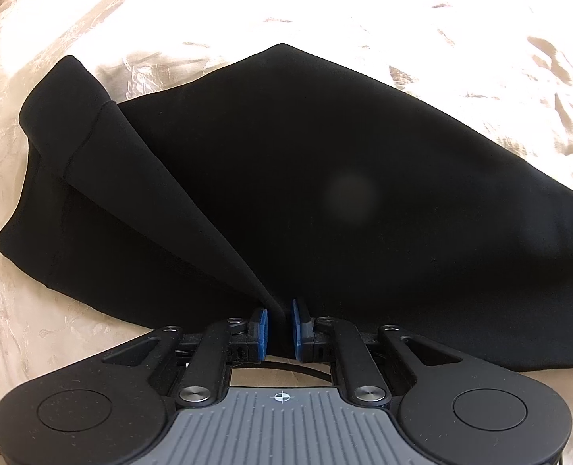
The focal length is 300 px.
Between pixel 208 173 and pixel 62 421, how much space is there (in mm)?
149

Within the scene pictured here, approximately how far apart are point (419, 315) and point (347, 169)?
0.299 feet

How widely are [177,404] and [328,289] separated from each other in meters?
0.11

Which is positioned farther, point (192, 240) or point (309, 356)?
point (192, 240)

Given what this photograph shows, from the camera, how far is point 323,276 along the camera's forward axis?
0.15m

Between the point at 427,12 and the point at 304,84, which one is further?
the point at 427,12

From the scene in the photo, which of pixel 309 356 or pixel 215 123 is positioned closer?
pixel 309 356

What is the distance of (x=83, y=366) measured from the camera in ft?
0.20

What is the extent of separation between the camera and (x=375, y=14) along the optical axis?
0.20 metres

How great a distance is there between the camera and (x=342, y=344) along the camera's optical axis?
0.08 metres

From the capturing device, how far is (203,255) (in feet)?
0.47

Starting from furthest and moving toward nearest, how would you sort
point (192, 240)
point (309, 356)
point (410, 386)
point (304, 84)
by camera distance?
1. point (304, 84)
2. point (192, 240)
3. point (309, 356)
4. point (410, 386)

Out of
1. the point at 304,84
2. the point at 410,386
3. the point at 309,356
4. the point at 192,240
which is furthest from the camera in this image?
the point at 304,84

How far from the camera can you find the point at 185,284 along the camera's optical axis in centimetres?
15.7

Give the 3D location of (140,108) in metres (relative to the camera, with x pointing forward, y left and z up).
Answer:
(0.178, 0.103, 0.089)

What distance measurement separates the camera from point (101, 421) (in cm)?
4.3

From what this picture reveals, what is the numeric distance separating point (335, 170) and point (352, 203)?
0.02 metres

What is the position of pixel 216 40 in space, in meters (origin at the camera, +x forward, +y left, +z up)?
(0.215, 0.061, 0.170)

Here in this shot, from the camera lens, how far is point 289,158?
0.16 metres

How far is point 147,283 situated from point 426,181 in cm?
17.6

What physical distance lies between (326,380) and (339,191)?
0.349 ft

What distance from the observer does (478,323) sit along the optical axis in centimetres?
14.1

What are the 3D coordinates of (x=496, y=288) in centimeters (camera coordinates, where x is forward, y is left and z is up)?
(14.3, -12.8, -3.3)
